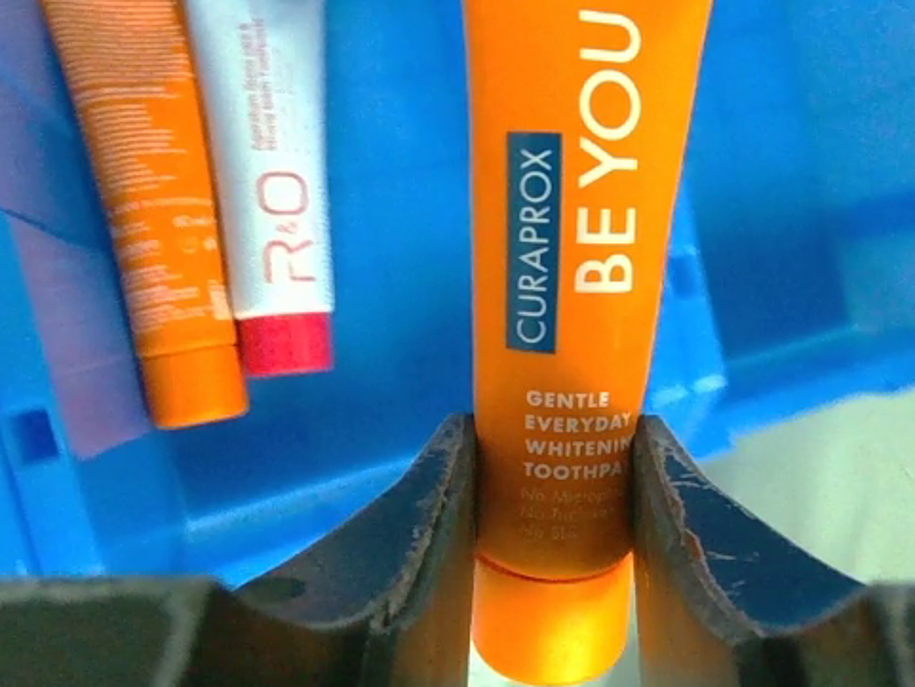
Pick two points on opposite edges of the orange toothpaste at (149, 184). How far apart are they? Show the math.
Real size ≈ 3.2 cm
Endpoints: (102, 197), (208, 168)
Size in pixels = √((208 - 102)² + (197 - 168)²) = 110 px
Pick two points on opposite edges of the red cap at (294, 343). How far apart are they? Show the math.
Real size ≈ 2.8 cm
Endpoints: (240, 348), (329, 341)
Size in pixels = √((329 - 240)² + (348 - 341)²) = 89 px
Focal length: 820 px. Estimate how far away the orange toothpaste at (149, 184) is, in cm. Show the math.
Depth = focal length × real size / size in pixels = 820 × 3.2 / 110 = 23.9 cm
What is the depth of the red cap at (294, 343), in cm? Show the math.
Depth = focal length × real size / size in pixels = 820 × 2.8 / 89 = 25.8 cm
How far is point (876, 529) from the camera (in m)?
0.38
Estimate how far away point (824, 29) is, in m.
0.34
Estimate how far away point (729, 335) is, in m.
0.35
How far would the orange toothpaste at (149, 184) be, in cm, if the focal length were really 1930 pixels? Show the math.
Depth = focal length × real size / size in pixels = 1930 × 3.2 / 110 = 56.1 cm
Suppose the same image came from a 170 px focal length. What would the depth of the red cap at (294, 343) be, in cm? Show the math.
Depth = focal length × real size / size in pixels = 170 × 2.8 / 89 = 5.3 cm
